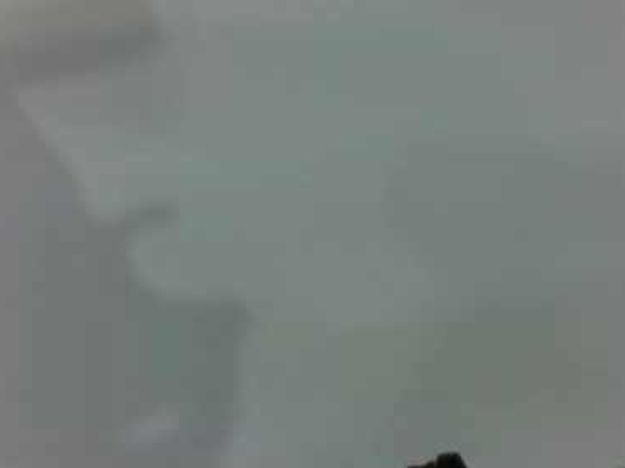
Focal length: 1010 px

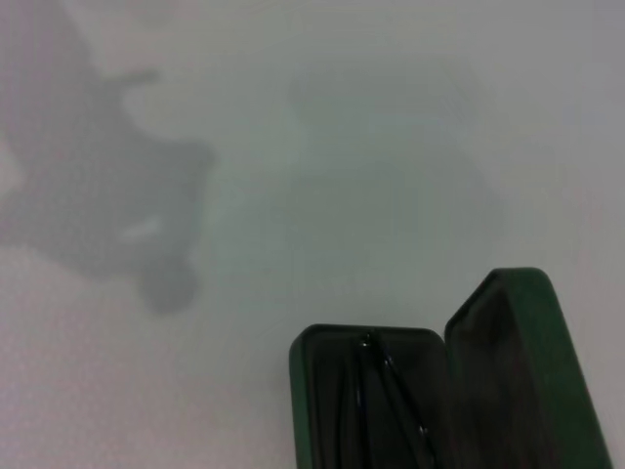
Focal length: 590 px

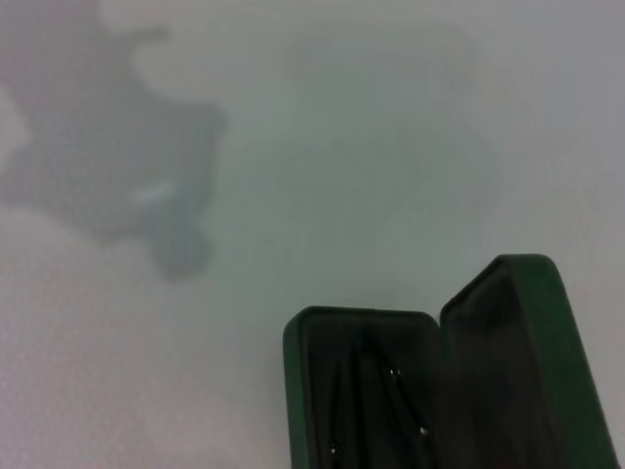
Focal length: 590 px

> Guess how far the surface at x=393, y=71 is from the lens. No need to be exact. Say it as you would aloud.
Three hundred twenty-six millimetres
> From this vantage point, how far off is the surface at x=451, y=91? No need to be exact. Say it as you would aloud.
Three hundred twenty-six millimetres
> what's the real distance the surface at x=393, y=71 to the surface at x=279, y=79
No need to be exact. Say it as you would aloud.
Sixty-five millimetres
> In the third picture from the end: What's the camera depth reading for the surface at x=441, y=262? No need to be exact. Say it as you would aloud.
Three hundred thirty-five millimetres
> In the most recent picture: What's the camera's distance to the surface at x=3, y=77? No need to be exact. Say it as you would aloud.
Two hundred sixty-six millimetres
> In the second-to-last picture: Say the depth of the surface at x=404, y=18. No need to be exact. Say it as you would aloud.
Three hundred sixty-one millimetres
